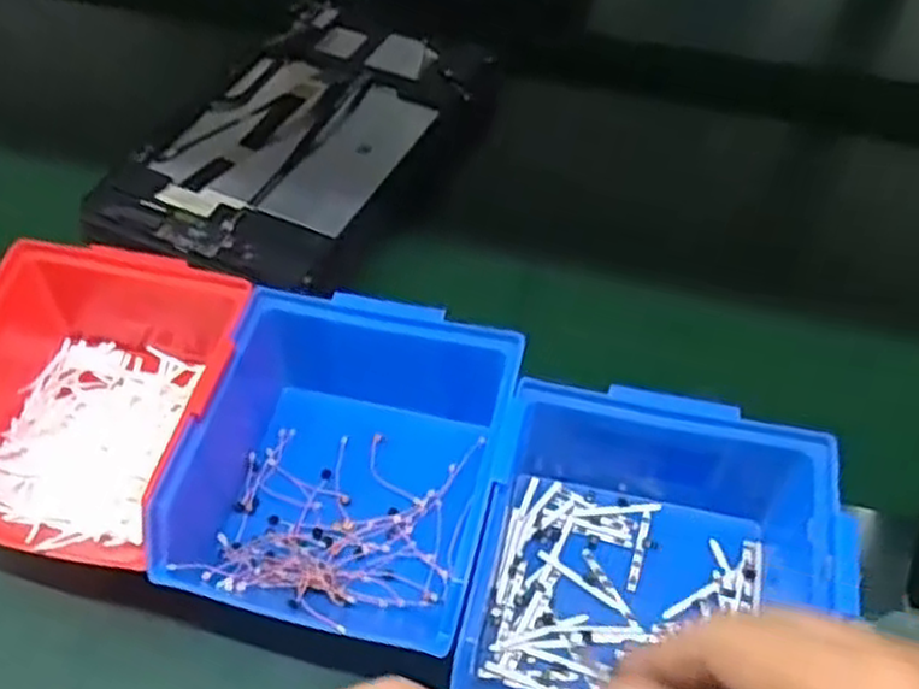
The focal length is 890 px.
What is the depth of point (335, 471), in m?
0.346
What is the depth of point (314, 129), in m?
0.527
